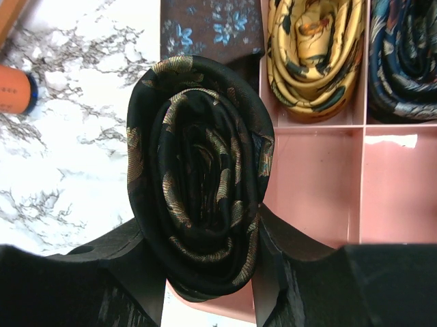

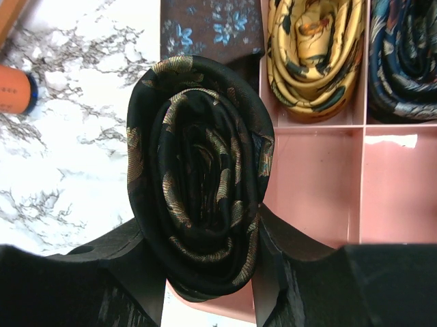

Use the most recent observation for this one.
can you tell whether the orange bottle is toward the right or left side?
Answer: left
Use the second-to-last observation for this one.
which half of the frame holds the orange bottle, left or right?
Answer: left
